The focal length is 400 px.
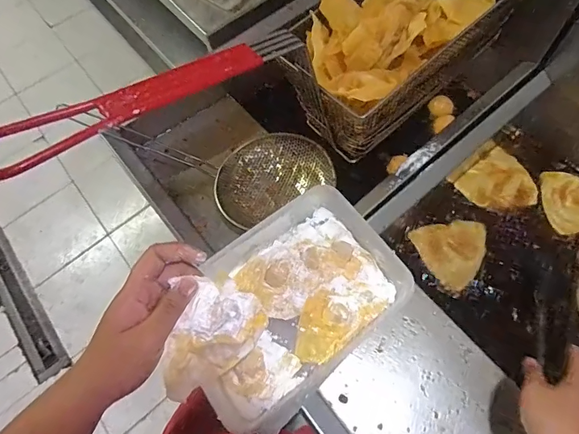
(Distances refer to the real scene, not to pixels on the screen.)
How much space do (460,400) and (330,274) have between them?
23.5 centimetres

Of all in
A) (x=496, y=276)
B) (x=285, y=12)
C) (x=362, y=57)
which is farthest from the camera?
(x=285, y=12)

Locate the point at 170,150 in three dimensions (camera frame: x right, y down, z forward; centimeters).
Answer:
(-20.7, -12.0, 70.1)

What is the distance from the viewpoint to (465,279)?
2.027 ft

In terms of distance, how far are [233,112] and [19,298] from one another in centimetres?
119.0

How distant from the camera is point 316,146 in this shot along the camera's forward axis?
0.653 m

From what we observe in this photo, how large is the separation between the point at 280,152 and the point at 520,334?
1.503 ft

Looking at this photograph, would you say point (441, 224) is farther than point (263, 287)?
Yes

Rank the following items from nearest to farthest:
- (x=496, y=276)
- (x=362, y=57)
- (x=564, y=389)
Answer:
(x=564, y=389) → (x=362, y=57) → (x=496, y=276)

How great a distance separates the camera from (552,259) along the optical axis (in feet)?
2.066

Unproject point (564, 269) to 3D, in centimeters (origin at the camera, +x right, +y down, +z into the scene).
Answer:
(43.5, 8.1, 62.1)

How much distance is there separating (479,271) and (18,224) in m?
1.573

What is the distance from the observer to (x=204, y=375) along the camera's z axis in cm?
36.6

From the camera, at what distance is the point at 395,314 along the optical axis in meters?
0.570

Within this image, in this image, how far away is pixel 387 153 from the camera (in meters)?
0.745

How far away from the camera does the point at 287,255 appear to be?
505mm

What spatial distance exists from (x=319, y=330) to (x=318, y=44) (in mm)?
347

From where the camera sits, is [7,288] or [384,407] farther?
[7,288]

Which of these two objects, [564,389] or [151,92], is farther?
[564,389]

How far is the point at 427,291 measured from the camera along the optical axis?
0.634 m

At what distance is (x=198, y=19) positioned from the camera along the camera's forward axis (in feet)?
2.468

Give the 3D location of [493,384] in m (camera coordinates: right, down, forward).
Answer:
(0.264, 0.214, 0.528)

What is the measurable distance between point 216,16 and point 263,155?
12.35 inches
